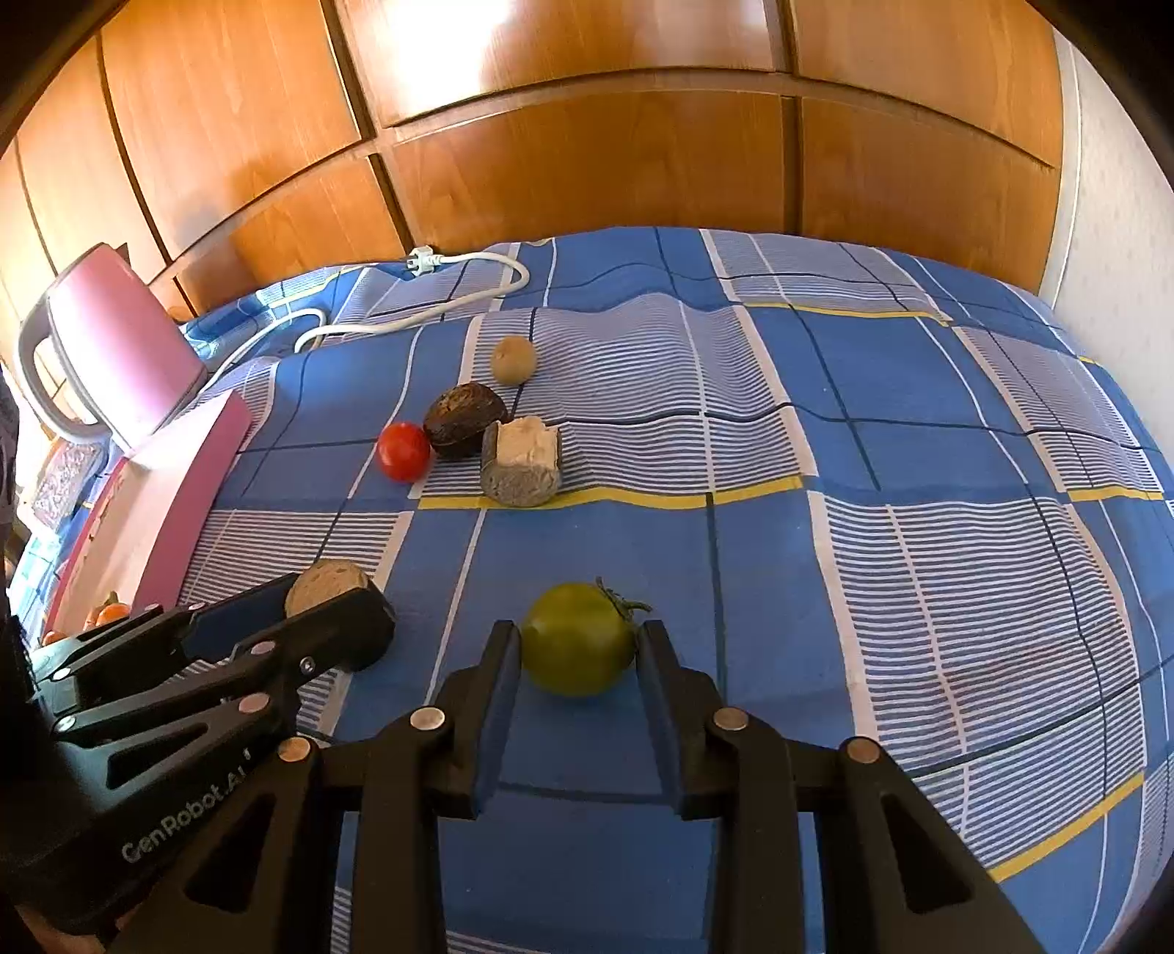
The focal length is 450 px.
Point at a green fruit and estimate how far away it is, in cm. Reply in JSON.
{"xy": [578, 639], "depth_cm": 11.4}
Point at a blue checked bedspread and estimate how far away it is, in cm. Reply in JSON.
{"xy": [881, 441], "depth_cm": 17.1}
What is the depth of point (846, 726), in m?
0.101
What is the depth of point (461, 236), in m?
0.382
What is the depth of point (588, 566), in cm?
15.9
